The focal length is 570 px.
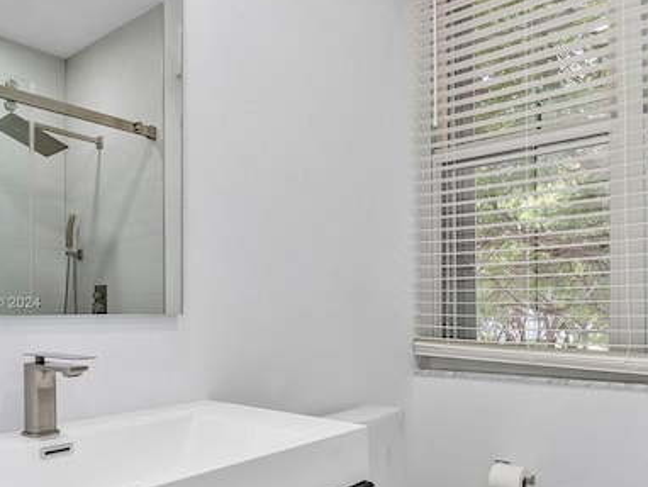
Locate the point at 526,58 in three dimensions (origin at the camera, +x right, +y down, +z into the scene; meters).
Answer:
(0.62, -0.56, 1.76)

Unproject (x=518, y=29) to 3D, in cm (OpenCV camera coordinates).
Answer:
(61, -66, 181)

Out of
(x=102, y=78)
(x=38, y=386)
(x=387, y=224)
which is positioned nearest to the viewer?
(x=38, y=386)

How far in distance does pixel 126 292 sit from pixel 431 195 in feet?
3.73

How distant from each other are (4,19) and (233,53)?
496 millimetres

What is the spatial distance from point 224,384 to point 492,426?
88cm

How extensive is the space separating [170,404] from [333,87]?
1012 millimetres

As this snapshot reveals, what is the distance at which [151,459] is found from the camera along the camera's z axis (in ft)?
3.43

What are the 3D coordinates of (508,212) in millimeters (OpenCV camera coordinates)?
(589, -94, 1805)

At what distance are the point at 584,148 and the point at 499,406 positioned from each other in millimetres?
823

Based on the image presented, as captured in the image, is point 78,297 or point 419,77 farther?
point 419,77

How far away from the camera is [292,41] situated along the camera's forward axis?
161 cm

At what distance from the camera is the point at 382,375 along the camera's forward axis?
1.79 meters

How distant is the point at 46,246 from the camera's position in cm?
108

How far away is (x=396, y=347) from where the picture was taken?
1.87m

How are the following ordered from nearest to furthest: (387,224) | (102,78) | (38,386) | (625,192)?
(38,386) → (102,78) → (625,192) → (387,224)

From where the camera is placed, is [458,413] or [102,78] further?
[458,413]

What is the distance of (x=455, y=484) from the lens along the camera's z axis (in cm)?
175

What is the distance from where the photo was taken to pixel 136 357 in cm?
117

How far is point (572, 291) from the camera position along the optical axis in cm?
163

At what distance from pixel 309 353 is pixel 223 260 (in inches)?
14.9

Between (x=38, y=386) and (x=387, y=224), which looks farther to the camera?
(x=387, y=224)

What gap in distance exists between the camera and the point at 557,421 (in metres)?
1.58
